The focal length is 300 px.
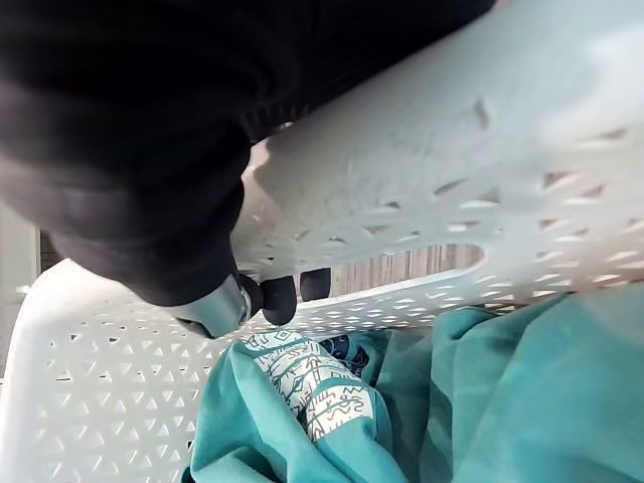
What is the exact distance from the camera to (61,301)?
0.147 metres

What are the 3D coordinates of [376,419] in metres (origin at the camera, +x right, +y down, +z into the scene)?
(0.028, 0.075, 0.136)

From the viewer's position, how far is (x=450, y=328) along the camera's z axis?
143mm

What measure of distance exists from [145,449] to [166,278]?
0.175m

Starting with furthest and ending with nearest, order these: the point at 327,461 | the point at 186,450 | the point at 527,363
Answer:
the point at 186,450, the point at 327,461, the point at 527,363

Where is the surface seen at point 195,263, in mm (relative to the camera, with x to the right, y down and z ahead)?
(-23, 2, 60)

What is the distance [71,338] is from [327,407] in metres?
0.138

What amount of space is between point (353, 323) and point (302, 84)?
0.160 metres

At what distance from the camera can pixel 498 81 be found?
0.045 m

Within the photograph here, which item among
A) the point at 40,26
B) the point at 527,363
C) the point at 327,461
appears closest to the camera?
the point at 40,26

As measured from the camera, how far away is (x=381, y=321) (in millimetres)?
186

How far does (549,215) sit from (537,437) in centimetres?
6.8

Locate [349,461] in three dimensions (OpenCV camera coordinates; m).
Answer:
(0.015, 0.088, 0.127)

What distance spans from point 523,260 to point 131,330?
199mm

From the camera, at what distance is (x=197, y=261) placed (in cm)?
6.0

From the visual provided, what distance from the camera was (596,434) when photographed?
8.3cm

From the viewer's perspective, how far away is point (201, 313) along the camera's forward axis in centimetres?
7.6

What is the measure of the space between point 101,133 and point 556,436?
0.129 metres

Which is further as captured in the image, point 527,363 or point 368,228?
point 527,363

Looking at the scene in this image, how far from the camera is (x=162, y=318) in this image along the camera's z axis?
0.561 feet

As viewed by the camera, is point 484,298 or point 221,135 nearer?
point 221,135

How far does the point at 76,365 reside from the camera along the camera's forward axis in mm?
160

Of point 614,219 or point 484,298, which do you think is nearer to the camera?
point 614,219
